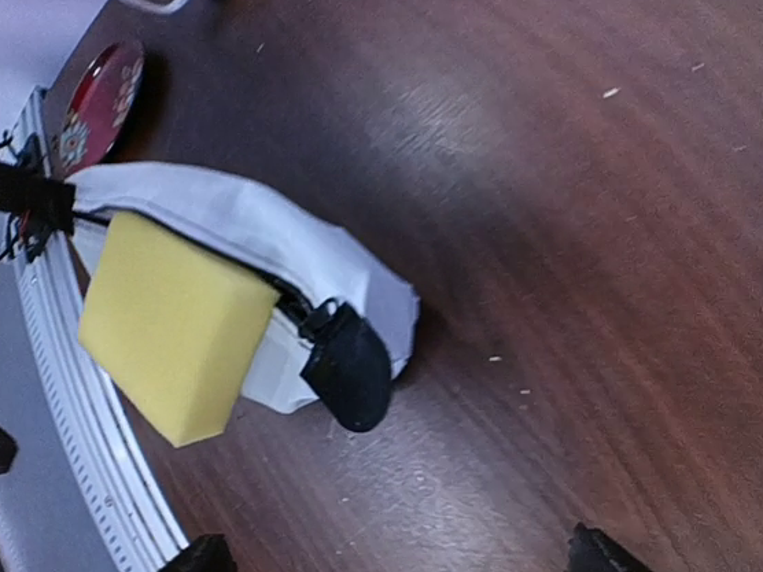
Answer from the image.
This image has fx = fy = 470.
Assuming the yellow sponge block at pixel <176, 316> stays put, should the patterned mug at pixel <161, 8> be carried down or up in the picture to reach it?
down
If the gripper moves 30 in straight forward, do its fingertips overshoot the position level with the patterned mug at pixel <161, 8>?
yes
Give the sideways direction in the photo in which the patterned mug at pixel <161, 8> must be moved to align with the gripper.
right
